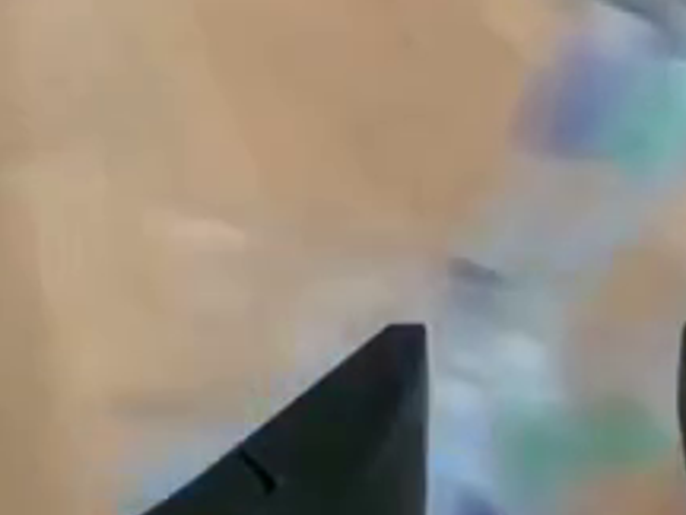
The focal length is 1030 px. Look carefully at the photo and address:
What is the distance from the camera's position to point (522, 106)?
0.458 meters

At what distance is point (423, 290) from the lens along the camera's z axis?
378mm

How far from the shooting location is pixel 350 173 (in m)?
0.418

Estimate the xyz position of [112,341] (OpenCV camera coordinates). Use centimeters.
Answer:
(-7.5, 2.7, 35.2)

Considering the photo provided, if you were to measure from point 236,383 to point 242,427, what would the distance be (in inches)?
0.67

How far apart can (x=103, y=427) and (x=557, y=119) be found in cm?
19.4

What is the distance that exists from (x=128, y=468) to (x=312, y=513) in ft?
0.867

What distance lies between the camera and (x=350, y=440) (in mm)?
78

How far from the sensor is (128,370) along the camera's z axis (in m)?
0.344

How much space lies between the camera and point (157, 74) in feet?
1.477

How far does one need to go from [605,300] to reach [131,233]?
226 millimetres

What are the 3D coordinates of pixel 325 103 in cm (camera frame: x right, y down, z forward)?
(-0.7, -6.7, 44.7)

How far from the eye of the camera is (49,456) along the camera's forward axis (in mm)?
321

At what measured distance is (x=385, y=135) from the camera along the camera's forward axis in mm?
435

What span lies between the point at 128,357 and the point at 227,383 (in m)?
0.033

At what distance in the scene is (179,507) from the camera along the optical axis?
0.068m

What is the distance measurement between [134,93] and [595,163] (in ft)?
0.942

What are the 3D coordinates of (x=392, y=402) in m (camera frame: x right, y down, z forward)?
(0.004, 0.012, 0.085)

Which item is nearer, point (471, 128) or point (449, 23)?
point (471, 128)
